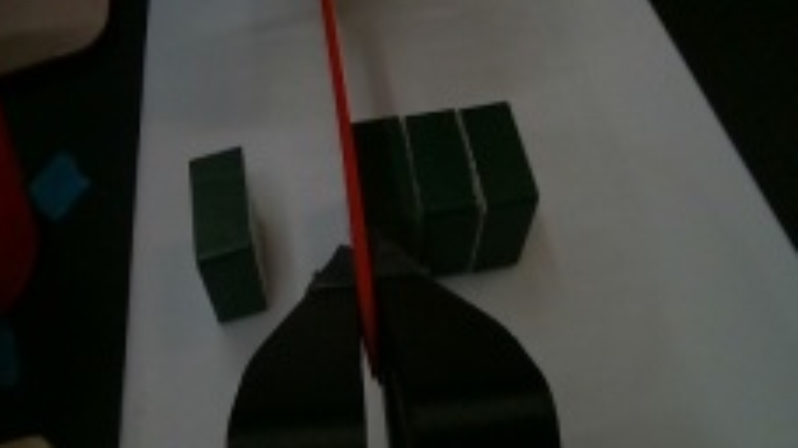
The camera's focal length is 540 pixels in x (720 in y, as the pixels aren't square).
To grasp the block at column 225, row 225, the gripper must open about 2 cm.
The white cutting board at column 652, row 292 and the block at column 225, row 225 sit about 16 cm from each other.
